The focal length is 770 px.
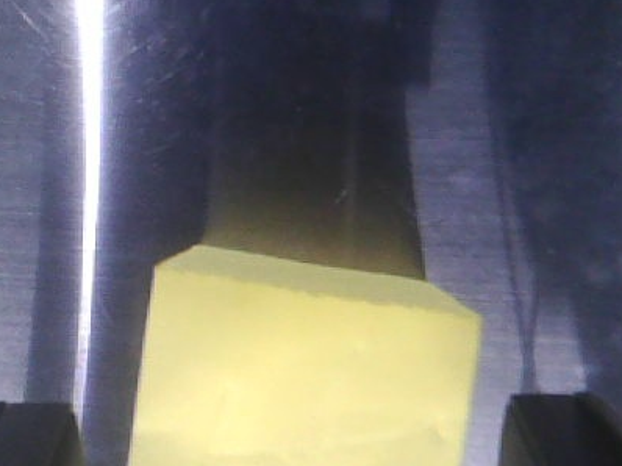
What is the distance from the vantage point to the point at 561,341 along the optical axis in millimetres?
199

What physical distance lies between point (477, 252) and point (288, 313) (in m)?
0.078

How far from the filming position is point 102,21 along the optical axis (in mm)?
195

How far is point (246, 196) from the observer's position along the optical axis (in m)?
0.201

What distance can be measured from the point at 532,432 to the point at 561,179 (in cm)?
10.6

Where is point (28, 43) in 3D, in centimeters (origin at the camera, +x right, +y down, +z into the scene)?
(-7.2, -4.8, 19.6)

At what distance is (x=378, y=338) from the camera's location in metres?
0.138

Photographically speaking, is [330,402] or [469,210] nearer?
[330,402]

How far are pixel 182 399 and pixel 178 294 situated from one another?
1.9cm

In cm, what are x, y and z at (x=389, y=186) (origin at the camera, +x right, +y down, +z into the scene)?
(2.0, -1.2, 19.7)

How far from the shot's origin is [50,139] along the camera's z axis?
198 mm

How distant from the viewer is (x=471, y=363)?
5.48 inches

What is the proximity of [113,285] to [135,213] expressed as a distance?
0.065 ft

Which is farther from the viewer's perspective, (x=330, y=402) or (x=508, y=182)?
(x=508, y=182)

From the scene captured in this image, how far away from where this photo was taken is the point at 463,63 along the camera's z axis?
0.196 metres

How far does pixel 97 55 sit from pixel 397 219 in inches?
3.42

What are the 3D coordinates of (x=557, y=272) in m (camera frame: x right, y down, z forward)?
(0.062, 0.010, 0.199)

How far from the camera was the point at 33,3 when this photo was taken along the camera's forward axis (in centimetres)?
19.6

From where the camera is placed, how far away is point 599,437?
10.1cm
